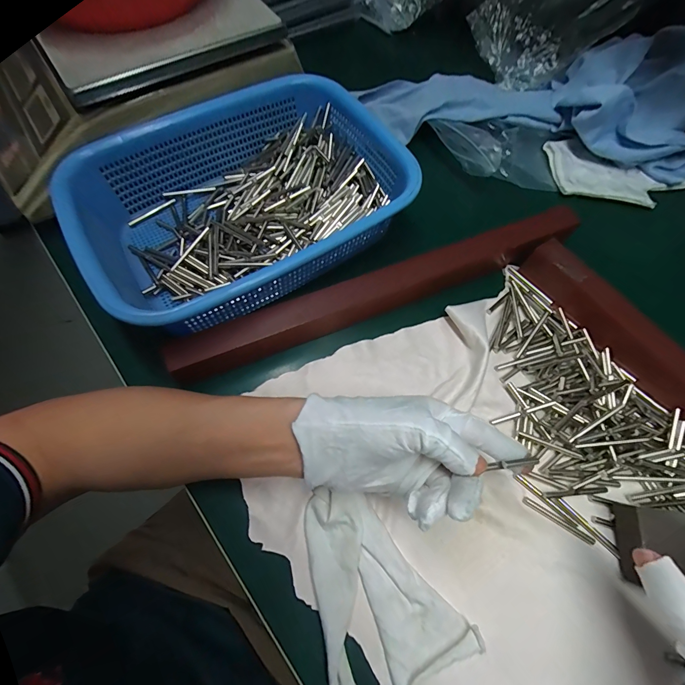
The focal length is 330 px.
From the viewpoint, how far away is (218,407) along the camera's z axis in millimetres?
221

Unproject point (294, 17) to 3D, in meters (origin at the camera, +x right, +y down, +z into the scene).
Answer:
(-0.066, -0.445, 0.458)

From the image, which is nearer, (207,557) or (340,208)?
(340,208)

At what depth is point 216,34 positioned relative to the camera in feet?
1.060

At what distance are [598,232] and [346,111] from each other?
0.392m

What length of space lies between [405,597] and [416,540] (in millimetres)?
36

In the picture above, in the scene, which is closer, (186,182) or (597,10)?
(186,182)

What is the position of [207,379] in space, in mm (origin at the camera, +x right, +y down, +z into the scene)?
(-114, 31, 282)

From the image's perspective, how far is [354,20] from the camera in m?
0.522

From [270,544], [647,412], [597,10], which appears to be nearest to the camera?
[270,544]

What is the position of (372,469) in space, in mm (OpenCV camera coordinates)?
(18, 76, 202)

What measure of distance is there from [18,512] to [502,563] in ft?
1.053

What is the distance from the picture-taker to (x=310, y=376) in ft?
0.957

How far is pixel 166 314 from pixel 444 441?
19.6 centimetres

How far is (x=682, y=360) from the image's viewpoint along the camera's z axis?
0.277 m

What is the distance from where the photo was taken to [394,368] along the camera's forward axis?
0.298m

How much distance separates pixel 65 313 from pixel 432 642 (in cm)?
120.2

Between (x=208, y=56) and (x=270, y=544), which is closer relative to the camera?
(x=270, y=544)

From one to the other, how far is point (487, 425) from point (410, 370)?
89mm

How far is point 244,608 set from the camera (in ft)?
1.197

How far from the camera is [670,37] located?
14.64 inches

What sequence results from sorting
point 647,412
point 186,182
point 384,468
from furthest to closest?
point 186,182, point 647,412, point 384,468

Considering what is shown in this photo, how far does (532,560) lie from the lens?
0.796ft
